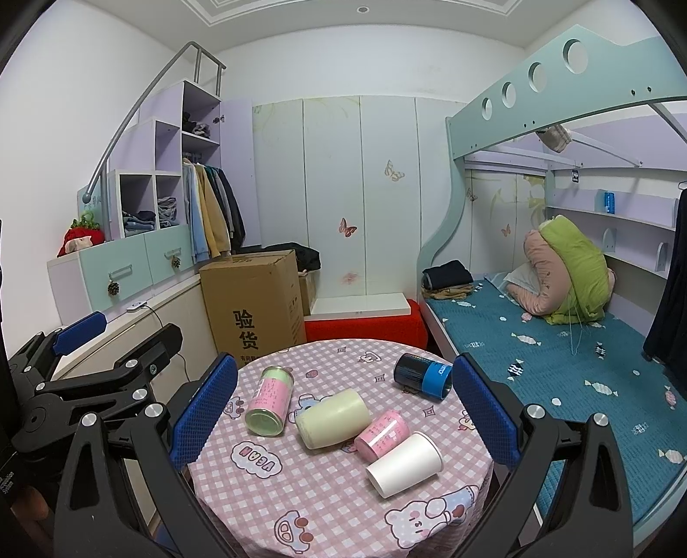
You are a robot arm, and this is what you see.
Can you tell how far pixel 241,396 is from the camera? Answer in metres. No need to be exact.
0.50 m.
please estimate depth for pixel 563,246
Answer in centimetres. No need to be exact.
114 cm.
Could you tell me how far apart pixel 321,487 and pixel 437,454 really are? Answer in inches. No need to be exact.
7 in.
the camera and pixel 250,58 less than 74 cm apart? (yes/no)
No.
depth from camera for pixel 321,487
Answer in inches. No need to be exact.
12 in.
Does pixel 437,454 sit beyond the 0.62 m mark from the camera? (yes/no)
No.
